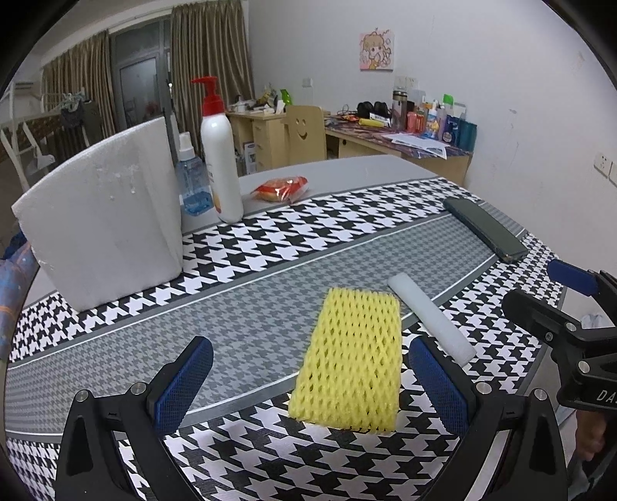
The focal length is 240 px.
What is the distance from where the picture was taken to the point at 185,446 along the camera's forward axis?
0.109 meters

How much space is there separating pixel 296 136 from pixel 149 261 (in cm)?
112.7

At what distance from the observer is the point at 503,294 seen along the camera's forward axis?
0.203 m

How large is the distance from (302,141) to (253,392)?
1.168 meters

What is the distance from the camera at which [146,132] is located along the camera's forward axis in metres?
0.149

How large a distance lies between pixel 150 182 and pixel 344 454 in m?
0.249

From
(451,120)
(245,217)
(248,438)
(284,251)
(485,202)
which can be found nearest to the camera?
(248,438)

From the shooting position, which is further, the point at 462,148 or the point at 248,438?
the point at 462,148

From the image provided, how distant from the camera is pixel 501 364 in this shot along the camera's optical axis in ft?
0.474

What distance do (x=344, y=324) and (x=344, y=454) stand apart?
95 mm

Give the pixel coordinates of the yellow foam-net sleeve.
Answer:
(352,358)

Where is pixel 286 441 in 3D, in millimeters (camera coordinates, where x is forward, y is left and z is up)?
(120, 15, -108)

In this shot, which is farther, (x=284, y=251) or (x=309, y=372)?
(x=284, y=251)

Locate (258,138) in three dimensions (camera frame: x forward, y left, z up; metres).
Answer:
(1.715, 0.431, 1.070)

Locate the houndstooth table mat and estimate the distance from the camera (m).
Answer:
(246, 301), 0.206 m

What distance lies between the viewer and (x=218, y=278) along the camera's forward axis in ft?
0.747

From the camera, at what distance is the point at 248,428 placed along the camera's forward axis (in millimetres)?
125

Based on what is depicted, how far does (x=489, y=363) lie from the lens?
0.148 meters

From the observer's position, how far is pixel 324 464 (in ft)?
0.355
